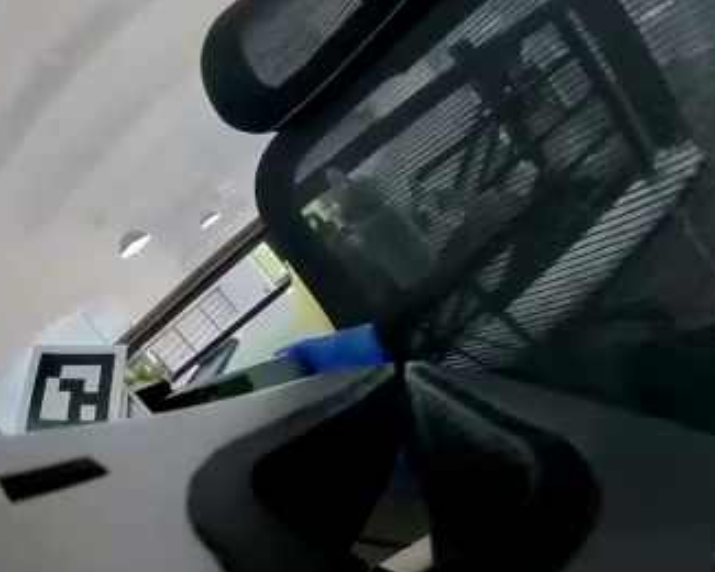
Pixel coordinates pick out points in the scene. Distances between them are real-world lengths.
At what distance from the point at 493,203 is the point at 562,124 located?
0.229 ft

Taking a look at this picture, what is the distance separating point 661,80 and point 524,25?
0.08 meters

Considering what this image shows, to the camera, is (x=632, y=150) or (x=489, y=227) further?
(x=489, y=227)

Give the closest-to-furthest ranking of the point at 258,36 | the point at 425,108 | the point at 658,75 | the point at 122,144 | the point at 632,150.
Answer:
1. the point at 658,75
2. the point at 632,150
3. the point at 425,108
4. the point at 258,36
5. the point at 122,144

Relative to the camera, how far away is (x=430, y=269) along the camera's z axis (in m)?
0.27

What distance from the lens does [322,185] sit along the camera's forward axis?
0.991 ft

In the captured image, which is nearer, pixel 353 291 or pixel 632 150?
pixel 632 150

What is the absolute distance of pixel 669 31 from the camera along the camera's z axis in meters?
0.09

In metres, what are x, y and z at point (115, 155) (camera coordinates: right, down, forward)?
(-3.564, -1.684, 4.120)

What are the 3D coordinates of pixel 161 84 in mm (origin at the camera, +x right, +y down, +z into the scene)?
(-2645, -2440, 3564)

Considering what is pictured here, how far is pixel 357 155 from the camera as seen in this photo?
0.26 meters

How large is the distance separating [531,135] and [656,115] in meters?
0.07

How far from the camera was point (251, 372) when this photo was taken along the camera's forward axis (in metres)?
0.24

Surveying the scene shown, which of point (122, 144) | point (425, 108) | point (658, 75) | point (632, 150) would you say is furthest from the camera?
point (122, 144)

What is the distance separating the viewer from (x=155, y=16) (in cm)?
252.8

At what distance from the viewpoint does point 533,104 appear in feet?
0.53

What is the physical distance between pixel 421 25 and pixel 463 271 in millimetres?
183

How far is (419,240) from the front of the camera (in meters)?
0.26

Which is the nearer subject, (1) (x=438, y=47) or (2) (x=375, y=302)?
(1) (x=438, y=47)

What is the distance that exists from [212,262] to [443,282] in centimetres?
100.0

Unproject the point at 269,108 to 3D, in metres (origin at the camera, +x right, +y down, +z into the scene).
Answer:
(-0.084, -0.156, 0.272)

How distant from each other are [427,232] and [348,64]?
0.15 m

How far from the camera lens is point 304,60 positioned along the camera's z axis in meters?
0.23
